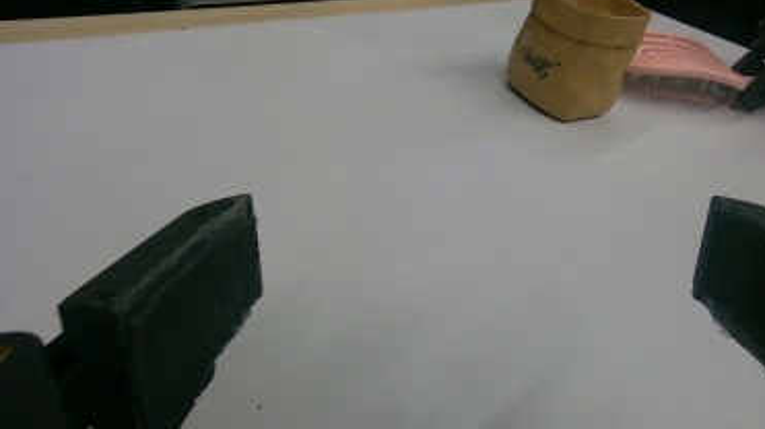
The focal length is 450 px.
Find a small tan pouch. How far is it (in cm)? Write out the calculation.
Location: (580, 34)
Opposite edges: (522, 29), (623, 70)
Apparent size = sqrt((623 - 522)^2 + (70 - 29)^2) = 109 px
Physical size: about 7.5 cm
Distance from the camera = focal length * physical size / apparent size = 450 * 7.5 / 109 = 31.0 cm
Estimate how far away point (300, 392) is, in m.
0.15
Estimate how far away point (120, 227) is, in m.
0.18
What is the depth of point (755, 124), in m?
0.38
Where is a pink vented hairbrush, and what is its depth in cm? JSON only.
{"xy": [675, 71], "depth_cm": 35.9}
